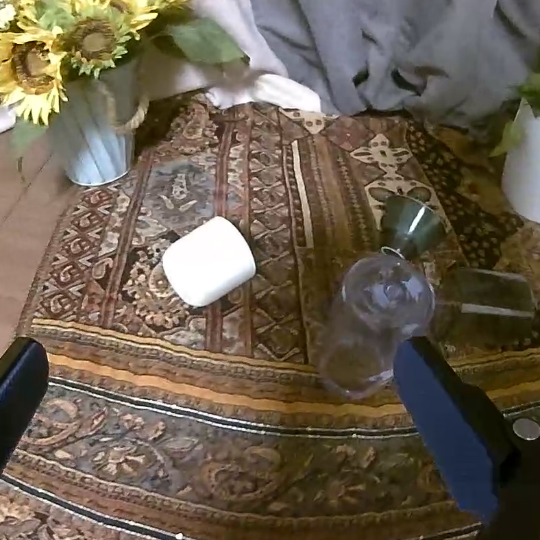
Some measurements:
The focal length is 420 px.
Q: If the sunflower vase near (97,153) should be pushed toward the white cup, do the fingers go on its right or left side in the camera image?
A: left
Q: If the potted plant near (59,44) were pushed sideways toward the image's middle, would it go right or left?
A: right
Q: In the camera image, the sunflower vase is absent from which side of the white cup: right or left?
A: right
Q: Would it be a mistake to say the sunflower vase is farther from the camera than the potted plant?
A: no
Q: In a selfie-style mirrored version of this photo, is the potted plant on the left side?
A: no
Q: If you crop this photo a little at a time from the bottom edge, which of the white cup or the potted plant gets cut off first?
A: the white cup
